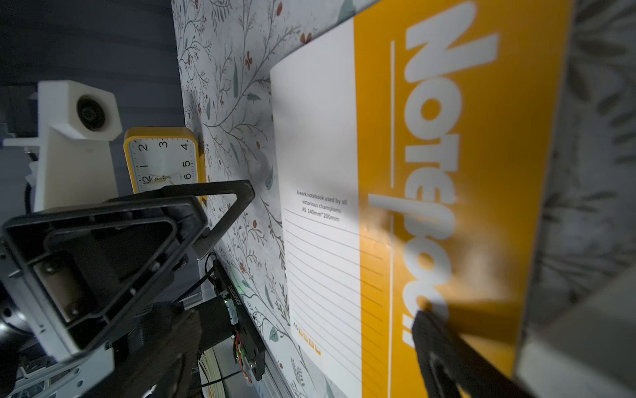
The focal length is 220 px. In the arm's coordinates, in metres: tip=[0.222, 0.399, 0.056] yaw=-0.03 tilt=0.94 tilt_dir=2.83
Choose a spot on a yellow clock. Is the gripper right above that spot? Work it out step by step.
Yellow clock: pixel (161, 158)
Going straight down, the gripper lands at: (375, 282)
Offset right in the image ~ -0.358 m
Offset up in the image ~ 0.039 m
Image right, in the arm's axes = (cos(yaw), sin(yaw)) = (cos(-0.03), sin(-0.03)) = (1.000, -0.030)
Image up, in the arm's axes = (-sin(yaw), cos(yaw)) = (0.030, 1.000)
Move = offset right * image right + offset up * image up = -0.358 * (1.000, -0.030) + 0.039 * (0.030, 1.000) = (-0.357, 0.050) m
New position = tip + move = (0.222, 0.399) + (-0.357, 0.050) = (-0.135, 0.449) m
Length of the move = sqrt((-0.357)**2 + 0.050**2) = 0.360 m
Lined up (within 0.02 m)? 0.360 >= 0.02, so no
